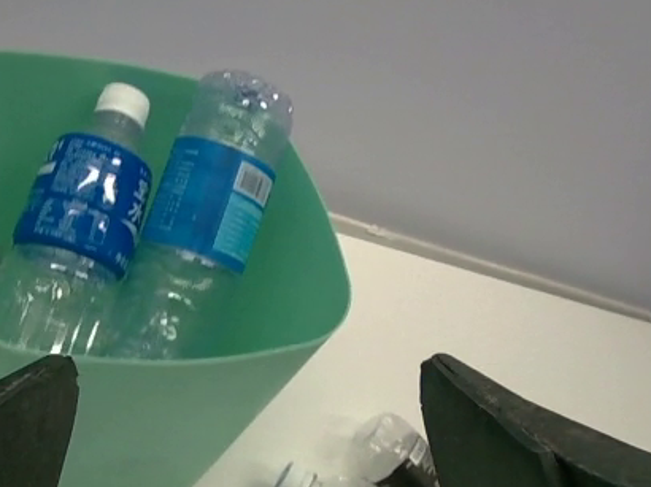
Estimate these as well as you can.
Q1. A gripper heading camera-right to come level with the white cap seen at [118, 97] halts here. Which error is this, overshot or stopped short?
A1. overshot

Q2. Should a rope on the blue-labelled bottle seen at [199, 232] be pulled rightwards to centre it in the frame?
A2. yes

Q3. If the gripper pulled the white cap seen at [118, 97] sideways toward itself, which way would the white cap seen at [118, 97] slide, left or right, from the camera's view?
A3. right

